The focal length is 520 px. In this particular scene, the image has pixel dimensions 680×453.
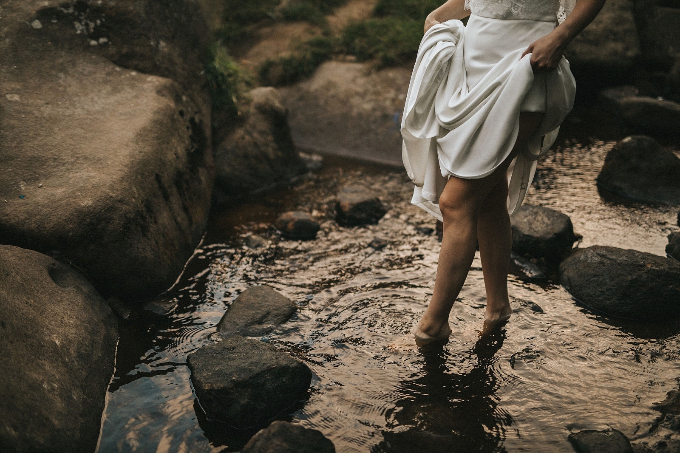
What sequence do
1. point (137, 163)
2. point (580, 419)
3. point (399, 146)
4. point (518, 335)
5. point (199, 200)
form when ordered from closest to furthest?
point (580, 419), point (518, 335), point (137, 163), point (199, 200), point (399, 146)

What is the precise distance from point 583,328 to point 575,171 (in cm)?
264

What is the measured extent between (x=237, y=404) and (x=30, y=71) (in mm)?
2589

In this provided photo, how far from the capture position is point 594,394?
2.15 meters

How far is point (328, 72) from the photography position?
647cm

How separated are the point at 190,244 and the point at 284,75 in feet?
11.9

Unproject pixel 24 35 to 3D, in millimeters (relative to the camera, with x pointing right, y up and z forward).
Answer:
(-2030, 1230, 3334)

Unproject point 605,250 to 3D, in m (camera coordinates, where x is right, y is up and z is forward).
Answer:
(1.54, -0.14, 3.00)

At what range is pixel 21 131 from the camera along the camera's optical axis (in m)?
2.92

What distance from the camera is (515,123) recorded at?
2018mm

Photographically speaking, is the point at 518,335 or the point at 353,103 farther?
the point at 353,103

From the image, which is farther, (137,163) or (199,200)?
(199,200)

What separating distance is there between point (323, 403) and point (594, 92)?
246 inches

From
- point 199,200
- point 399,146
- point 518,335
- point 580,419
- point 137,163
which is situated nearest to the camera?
point 580,419

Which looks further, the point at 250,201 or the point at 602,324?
the point at 250,201

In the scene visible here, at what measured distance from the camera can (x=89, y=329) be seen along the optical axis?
2318 millimetres

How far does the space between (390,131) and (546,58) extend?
3928 millimetres

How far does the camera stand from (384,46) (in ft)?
21.0

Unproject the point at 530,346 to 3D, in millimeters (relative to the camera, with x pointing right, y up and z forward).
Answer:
(910, -576, 2482)

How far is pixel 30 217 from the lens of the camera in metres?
2.55

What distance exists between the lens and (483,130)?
2.06 m

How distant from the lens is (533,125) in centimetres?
211

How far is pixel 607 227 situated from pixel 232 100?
131 inches
